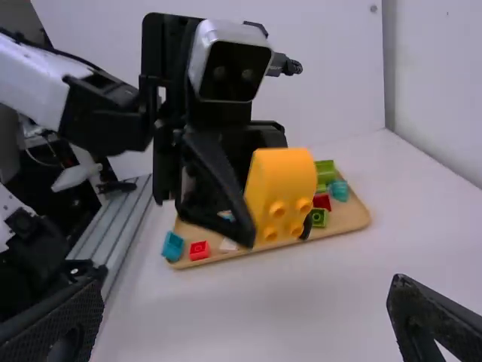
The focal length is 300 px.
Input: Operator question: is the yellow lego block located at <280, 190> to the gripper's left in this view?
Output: no
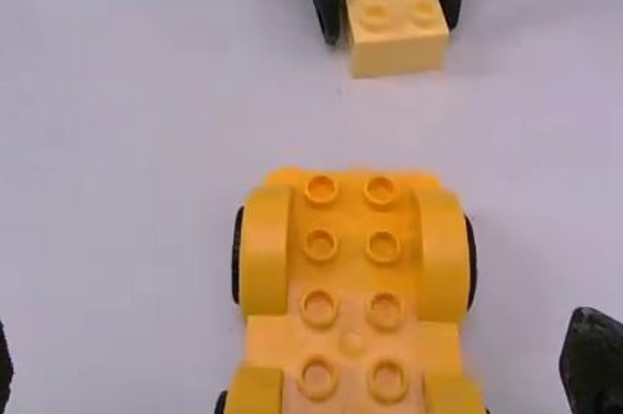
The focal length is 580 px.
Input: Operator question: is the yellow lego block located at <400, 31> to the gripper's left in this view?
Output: no
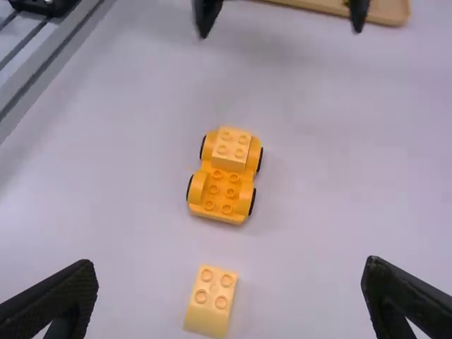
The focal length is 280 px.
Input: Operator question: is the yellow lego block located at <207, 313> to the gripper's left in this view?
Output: yes
